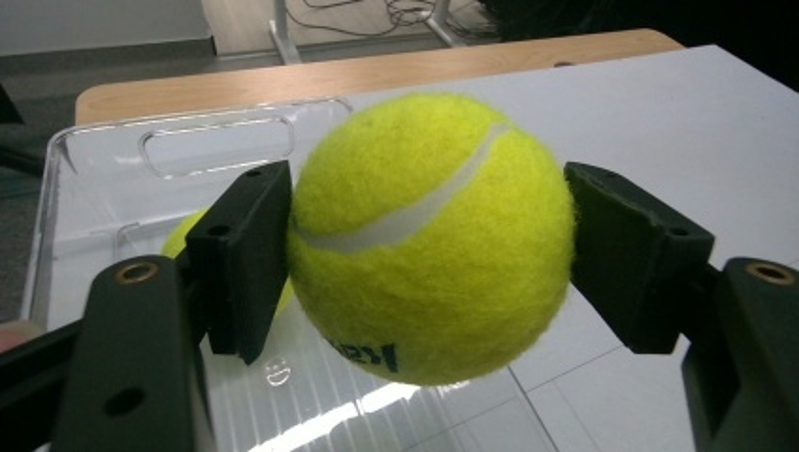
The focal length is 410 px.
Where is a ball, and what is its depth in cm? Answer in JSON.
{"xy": [428, 234], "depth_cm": 6.4}
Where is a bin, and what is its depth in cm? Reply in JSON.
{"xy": [93, 177], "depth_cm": 23.2}
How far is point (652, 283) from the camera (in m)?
0.077
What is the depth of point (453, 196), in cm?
6.5
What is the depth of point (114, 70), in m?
1.517
